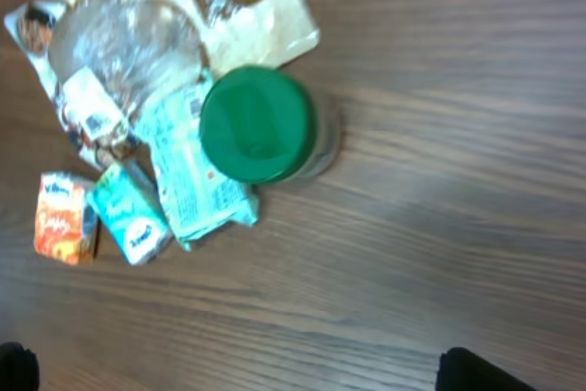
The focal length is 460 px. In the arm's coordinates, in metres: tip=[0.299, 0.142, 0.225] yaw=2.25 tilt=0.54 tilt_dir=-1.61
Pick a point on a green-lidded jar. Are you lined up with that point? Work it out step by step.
Green-lidded jar: pixel (256, 123)
Spot straight below the gripper: (390, 228)
Error right in the image ~ -0.063 m
Error up in the image ~ 0.065 m
Image right, in the arm's axes = (cos(yaw), sin(yaw)) = (cos(2.25), sin(2.25)) = (-0.628, 0.778)
Image up, in the arm's axes = (-sin(yaw), cos(yaw)) = (-0.778, -0.628)
Move = error right * image right + error up * image up = -0.063 * (-0.628, 0.778) + 0.065 * (-0.778, -0.628) = (-0.011, -0.090) m
Target = tip + move = (0.299, 0.142) + (-0.011, -0.090) = (0.288, 0.052) m
Length of the move = sqrt((-0.011)**2 + (-0.090)**2) = 0.091 m
Lined up (within 0.02 m)? 0.091 >= 0.02, so no
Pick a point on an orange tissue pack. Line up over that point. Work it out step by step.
Orange tissue pack: pixel (63, 218)
Spot straight below the gripper: (390, 228)
Error right in the image ~ -0.275 m
Error up in the image ~ -0.007 m (as if seen from straight overhead; perspective puts the point's pixel above the landing spot)
Image right, in the arm's axes = (cos(yaw), sin(yaw)) = (cos(2.25), sin(2.25)) = (-0.628, 0.778)
Image up, in the arm's axes = (-sin(yaw), cos(yaw)) = (-0.778, -0.628)
Move = error right * image right + error up * image up = -0.275 * (-0.628, 0.778) + (-0.007) * (-0.778, -0.628) = (0.178, -0.210) m
Target = tip + move = (0.299, 0.142) + (0.178, -0.210) = (0.477, -0.068) m
Length of the move = sqrt(0.178**2 + (-0.210)**2) = 0.275 m
Lined up before the move (within 0.02 m)? 0.275 >= 0.02, so no
